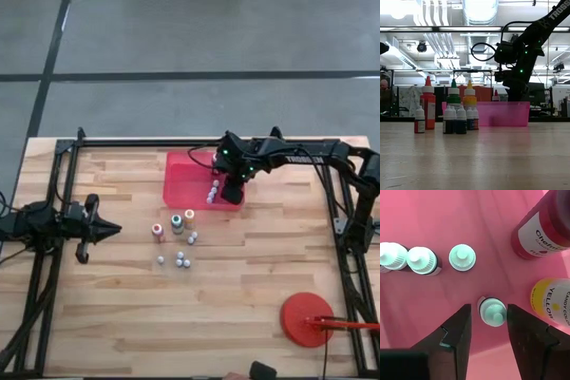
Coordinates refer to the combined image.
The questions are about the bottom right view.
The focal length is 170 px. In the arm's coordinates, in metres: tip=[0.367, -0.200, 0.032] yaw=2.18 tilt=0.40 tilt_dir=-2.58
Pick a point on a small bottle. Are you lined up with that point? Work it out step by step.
Small bottle: at (492, 311)
Where the gripper would land: (492, 313)
Gap right in the picture ≈ -0.002 m
Gap up in the picture ≈ 0.003 m
Picture right, in the arm's axes = (cos(yaw), sin(yaw)) = (cos(2.18), sin(2.18)) = (-0.572, 0.820)
Picture up, in the arm's axes = (-sin(yaw), cos(yaw)) = (-0.820, -0.572)
Move = gap right × picture right + gap up × picture up = -0.002 × (-0.572, 0.820) + 0.003 × (-0.820, -0.572) = (-0.001, -0.003) m
New position = tip + move = (0.367, -0.200) + (-0.001, -0.003) = (0.366, -0.203) m
Length of the move = √((-0.001)² + (-0.003)²) = 0.003 m
Lined up (within 0.02 m)? 0.003 < 0.02, so yes
